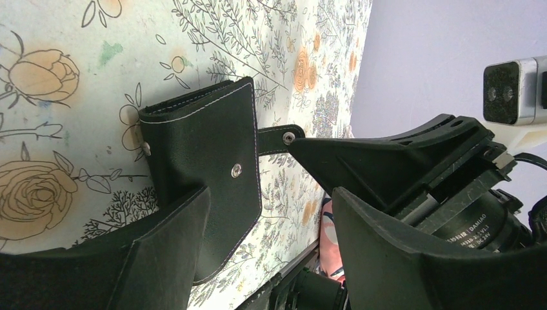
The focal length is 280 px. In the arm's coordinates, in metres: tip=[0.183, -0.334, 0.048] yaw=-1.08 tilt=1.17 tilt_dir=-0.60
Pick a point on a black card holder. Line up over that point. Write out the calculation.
Black card holder: pixel (206, 143)
Going straight down, the gripper lands at: (224, 180)
Gap right in the image ~ -0.013 m
Gap up in the image ~ 0.029 m
Image right, in the arm's axes = (cos(yaw), sin(yaw)) = (cos(-1.08), sin(-1.08)) = (0.471, -0.882)
Image up, in the arm's axes = (-sin(yaw), cos(yaw)) = (0.882, 0.471)
Move = gap right * image right + gap up * image up = -0.013 * (0.471, -0.882) + 0.029 * (0.882, 0.471) = (0.019, 0.025) m
Goal = tip + move = (0.183, -0.334) + (0.019, 0.025) = (0.202, -0.309) m
Distance to move = sqrt(0.019**2 + 0.025**2) = 0.031 m
Lined up before the move (within 0.02 m)? 0.031 >= 0.02, so no
